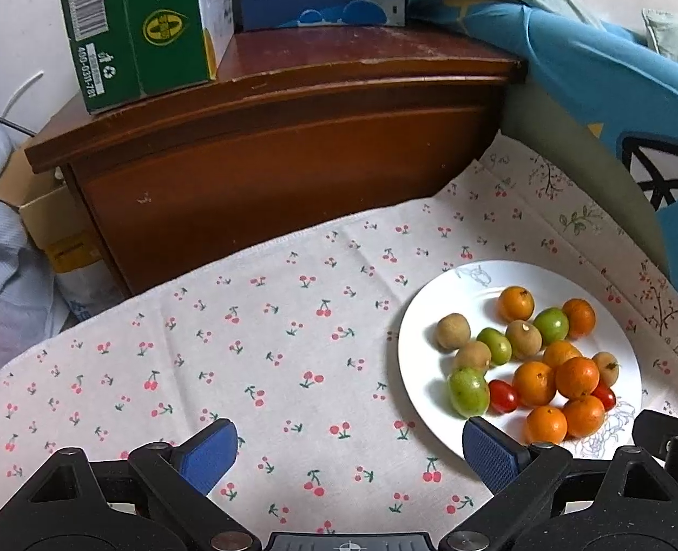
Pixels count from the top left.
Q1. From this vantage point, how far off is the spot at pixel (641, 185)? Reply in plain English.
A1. The depth is 25.4 cm.

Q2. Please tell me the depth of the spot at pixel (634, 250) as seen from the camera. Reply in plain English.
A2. Its depth is about 27.3 cm.

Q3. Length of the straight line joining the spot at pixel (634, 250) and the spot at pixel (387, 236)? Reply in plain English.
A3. The distance is about 23.6 cm.

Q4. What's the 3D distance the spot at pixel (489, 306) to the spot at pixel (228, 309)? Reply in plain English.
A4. It comes to 22.4 cm.

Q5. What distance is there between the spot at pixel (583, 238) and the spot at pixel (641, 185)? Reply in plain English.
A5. It's about 8.2 cm.

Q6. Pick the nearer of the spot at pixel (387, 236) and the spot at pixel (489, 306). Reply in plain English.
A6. The spot at pixel (489, 306) is closer.

